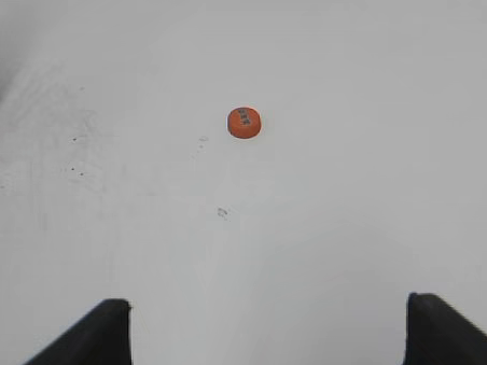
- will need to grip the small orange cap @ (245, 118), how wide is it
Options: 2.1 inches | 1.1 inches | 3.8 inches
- 1.1 inches
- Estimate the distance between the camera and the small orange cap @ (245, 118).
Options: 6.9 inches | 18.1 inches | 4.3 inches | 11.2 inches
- 18.1 inches
